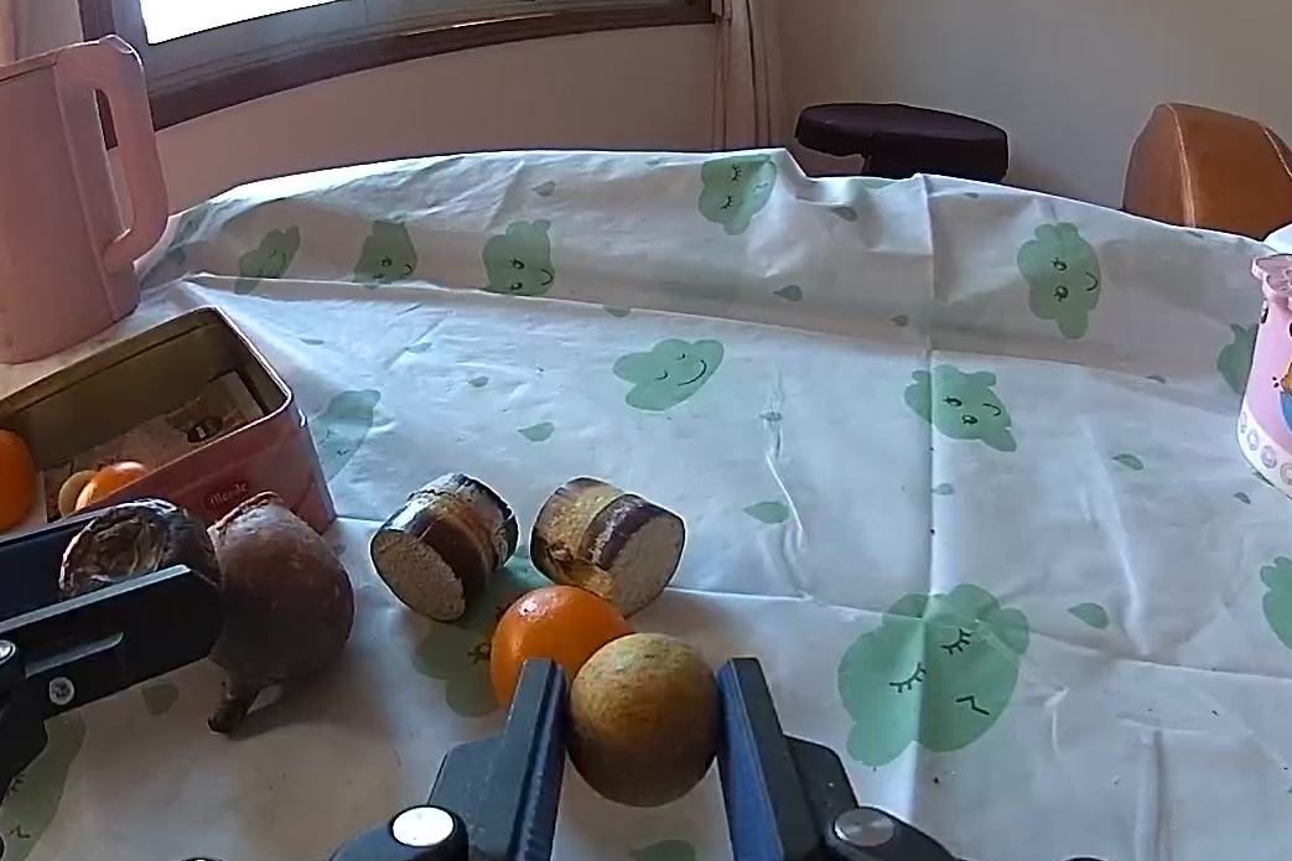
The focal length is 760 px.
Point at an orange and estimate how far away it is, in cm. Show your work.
Pixel: (551, 623)
Edge pixels: (492, 682), (597, 596)
Size in the image = sqrt((597 - 492)**2 + (682 - 596)**2) = 136 px
Real size ~ 3.2 cm
Distance from the camera = focal length * real size / size in the image = 760 * 3.2 / 136 = 17.9 cm
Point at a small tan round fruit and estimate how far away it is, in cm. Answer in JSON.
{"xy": [641, 695], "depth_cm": 10.7}
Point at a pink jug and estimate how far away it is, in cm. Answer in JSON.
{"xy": [50, 237], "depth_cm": 39.2}
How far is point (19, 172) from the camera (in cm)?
35.8
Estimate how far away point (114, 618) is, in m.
0.110
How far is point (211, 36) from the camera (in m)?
1.040
